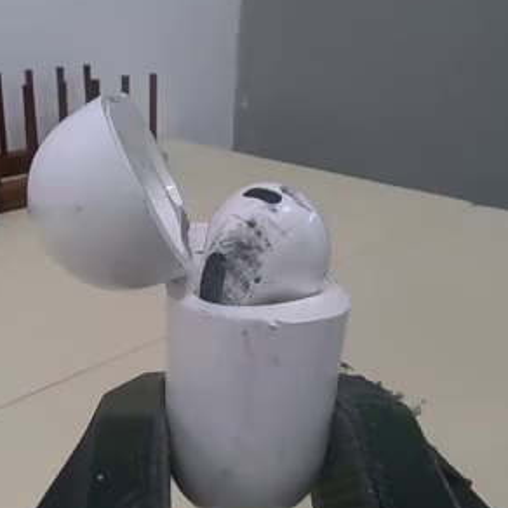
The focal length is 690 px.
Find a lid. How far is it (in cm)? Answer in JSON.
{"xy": [105, 199], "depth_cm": 7.0}
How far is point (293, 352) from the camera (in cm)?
7.2
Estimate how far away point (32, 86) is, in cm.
66.6
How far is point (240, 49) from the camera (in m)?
0.87
